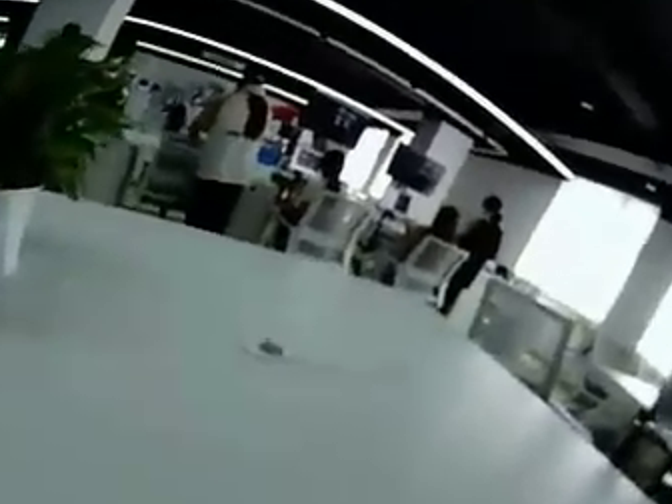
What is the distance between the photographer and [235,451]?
35.8 cm

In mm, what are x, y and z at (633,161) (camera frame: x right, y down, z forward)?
(3069, -1174, 3684)

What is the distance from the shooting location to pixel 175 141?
3060 mm

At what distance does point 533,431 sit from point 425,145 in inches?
243.51

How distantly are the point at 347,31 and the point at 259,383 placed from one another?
16.751 feet

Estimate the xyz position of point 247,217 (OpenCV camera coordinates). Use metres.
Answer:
(-0.665, -0.277, 3.138)

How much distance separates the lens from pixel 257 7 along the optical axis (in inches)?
178.11

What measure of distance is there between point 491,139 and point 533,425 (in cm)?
623.3

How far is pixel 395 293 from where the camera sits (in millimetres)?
1312

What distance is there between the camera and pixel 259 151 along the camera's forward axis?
272.3cm

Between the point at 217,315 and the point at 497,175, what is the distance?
21.425ft

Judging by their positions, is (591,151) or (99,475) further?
(591,151)

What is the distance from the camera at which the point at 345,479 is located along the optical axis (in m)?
0.378

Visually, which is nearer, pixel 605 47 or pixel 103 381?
pixel 103 381

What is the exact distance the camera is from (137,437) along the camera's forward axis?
1.047ft

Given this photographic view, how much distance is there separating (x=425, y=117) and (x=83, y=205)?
6.442 m

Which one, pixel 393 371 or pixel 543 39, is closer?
pixel 393 371

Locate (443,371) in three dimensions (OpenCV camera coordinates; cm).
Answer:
(21.3, 23.6, 80.4)

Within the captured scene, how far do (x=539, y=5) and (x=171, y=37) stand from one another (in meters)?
5.515

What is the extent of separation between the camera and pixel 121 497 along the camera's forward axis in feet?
0.817

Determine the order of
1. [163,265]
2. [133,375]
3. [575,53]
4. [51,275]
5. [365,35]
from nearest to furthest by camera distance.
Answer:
[133,375] < [51,275] < [163,265] < [575,53] < [365,35]

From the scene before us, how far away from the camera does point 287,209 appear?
321.2cm

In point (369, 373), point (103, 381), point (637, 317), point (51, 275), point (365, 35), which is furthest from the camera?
point (365, 35)
